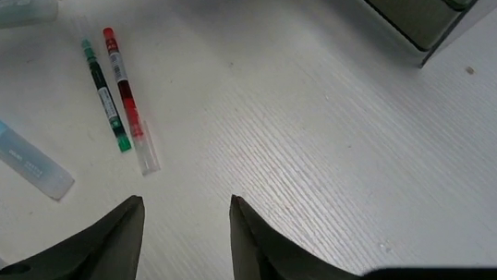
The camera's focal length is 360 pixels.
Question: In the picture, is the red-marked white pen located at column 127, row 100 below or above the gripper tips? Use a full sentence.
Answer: The red-marked white pen located at column 127, row 100 appears above the gripper tips in the picture.

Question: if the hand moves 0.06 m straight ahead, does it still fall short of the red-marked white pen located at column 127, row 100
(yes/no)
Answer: yes

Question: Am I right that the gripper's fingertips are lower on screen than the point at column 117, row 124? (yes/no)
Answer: Yes.

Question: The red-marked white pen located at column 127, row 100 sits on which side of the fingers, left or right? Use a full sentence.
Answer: Compared with the jaws, the red-marked white pen located at column 127, row 100 is off to the left.

